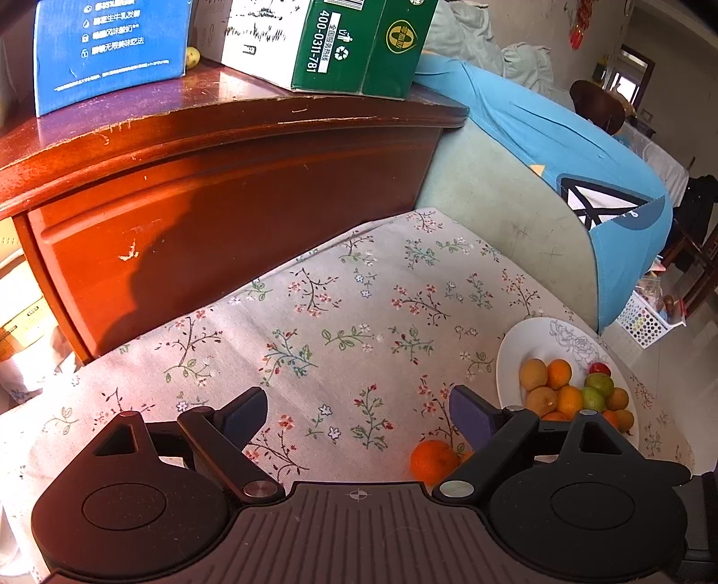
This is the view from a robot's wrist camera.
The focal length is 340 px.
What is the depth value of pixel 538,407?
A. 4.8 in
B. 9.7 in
B
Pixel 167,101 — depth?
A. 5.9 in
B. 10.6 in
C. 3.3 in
A
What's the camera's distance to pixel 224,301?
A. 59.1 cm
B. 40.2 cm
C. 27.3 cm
C
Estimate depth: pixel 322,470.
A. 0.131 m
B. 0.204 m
B
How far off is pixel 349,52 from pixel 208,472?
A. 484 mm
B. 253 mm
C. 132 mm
B
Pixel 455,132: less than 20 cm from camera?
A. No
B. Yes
A
